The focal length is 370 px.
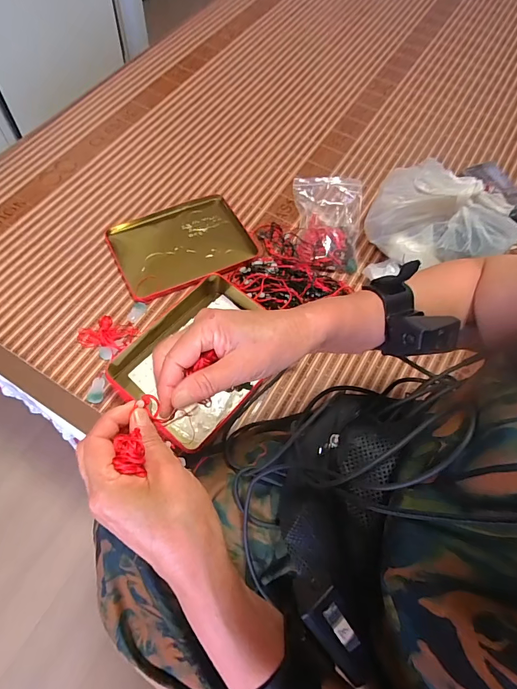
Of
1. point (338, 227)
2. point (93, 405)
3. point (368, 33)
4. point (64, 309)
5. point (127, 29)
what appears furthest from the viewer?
point (127, 29)

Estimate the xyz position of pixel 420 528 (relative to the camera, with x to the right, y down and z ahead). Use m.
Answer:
(0.110, 0.129, 0.264)

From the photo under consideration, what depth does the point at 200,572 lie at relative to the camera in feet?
0.705

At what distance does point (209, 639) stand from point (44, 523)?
2.961 ft

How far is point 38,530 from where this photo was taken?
34.66 inches

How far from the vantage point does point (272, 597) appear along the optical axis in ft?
1.296

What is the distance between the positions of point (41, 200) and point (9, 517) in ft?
2.626

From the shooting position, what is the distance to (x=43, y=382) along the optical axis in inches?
21.10

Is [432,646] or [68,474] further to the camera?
[68,474]

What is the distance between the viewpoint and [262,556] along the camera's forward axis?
412mm

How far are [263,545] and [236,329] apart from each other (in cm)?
27.4

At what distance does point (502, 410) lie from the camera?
0.841ft

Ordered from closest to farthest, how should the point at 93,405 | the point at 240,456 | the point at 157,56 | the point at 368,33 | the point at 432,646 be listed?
the point at 432,646, the point at 240,456, the point at 93,405, the point at 157,56, the point at 368,33

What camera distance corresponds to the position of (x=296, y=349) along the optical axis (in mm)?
294

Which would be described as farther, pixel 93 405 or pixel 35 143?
pixel 35 143

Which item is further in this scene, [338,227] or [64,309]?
[338,227]

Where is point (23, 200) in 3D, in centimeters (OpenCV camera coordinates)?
(-46.0, -27.7, 69.4)

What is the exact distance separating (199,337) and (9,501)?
3.259ft

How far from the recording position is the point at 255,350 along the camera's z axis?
27.9cm

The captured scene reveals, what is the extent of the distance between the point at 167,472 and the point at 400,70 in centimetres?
110.5

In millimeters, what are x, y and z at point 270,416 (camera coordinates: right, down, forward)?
(15, 113, 570)

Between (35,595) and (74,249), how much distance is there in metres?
0.809

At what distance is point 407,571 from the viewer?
0.809 ft
